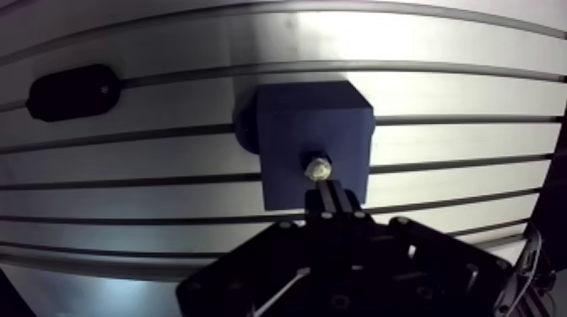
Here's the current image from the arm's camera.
the spot at 377,215 depth (from camera):
32.5 centimeters.
the spot at 208,117 distance from lens:
27.2 centimeters.
the spot at 285,142 camera depth:
20.7 centimeters.
